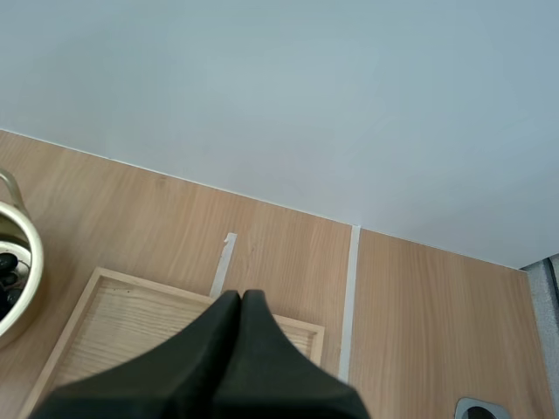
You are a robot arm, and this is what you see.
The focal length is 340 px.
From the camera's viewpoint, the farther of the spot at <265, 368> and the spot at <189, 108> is the spot at <189, 108>.
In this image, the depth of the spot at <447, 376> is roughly 406 mm.
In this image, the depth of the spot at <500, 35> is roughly 227 mm.
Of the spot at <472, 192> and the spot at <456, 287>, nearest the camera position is the spot at <472, 192>.
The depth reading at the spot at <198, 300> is 370 mm.
